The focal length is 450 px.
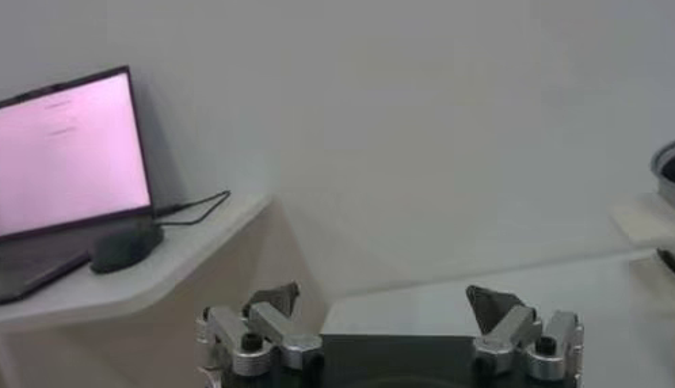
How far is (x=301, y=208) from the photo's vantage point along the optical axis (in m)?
0.746

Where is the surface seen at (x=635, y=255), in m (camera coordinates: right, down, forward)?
(0.432, 0.090, 0.616)

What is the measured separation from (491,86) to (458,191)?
0.541 feet

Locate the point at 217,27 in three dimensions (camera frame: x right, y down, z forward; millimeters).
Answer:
(-185, -258, 700)

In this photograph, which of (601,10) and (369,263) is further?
(369,263)

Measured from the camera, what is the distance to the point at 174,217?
27.94 inches

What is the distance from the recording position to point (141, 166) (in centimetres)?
73.5

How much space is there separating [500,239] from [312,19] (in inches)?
17.41

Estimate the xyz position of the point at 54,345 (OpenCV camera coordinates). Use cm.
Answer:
(-56.2, 30.1, 93.3)

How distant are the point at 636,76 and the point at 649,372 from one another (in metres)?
0.389

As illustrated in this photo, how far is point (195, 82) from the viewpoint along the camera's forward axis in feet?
2.401

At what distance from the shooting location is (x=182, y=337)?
865 millimetres

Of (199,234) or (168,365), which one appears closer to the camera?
(199,234)

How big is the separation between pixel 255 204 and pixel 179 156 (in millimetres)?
180

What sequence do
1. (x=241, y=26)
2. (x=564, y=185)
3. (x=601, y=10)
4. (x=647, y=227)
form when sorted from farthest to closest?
(x=241, y=26), (x=564, y=185), (x=601, y=10), (x=647, y=227)

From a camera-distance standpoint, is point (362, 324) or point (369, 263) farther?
point (369, 263)

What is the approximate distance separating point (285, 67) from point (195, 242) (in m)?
0.300

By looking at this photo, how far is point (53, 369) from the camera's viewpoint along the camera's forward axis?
3.113ft

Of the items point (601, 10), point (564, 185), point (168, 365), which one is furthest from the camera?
point (168, 365)

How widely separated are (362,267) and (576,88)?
428 mm

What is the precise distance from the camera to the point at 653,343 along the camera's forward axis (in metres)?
0.457

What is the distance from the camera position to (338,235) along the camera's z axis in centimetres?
74.3

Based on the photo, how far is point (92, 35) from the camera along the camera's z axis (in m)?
0.751
